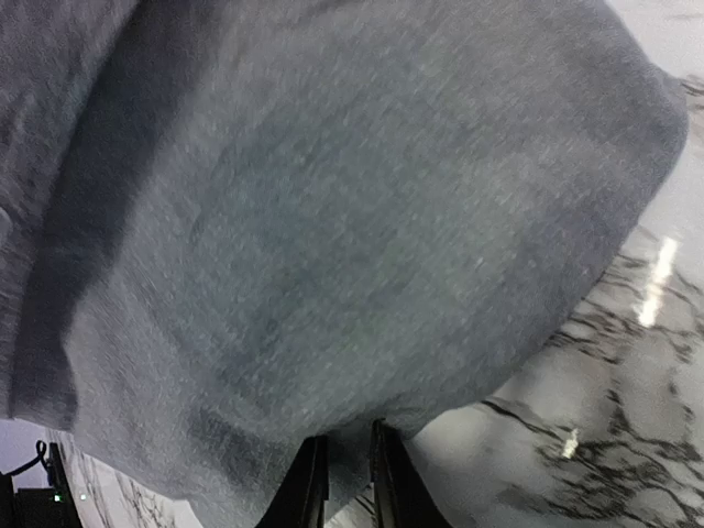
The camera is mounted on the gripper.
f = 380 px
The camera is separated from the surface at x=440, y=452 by 8.6 cm.
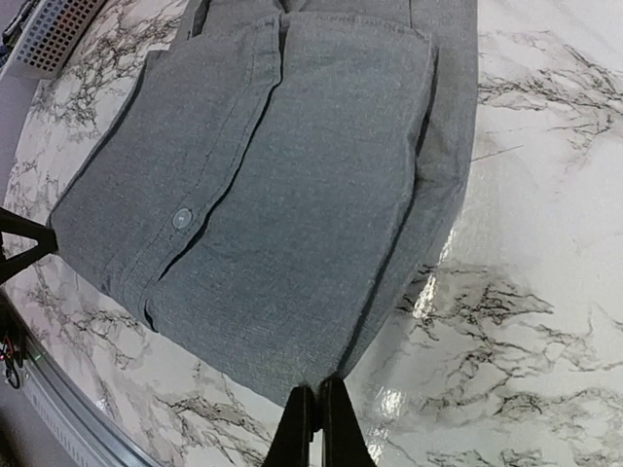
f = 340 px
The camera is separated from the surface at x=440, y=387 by 15.1 cm.
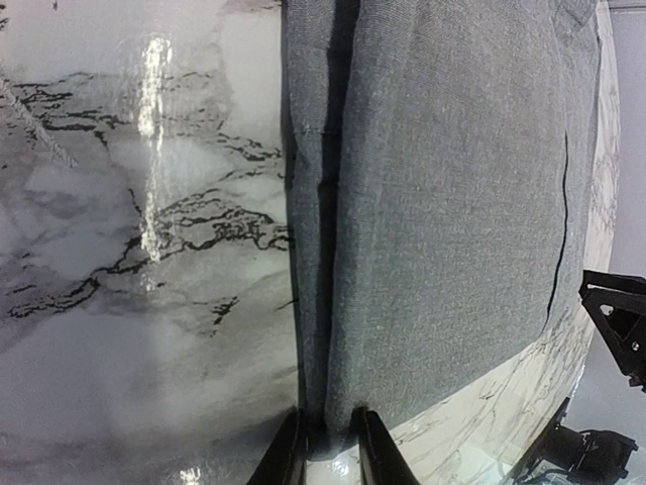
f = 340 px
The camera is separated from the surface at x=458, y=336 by 13.1 cm.
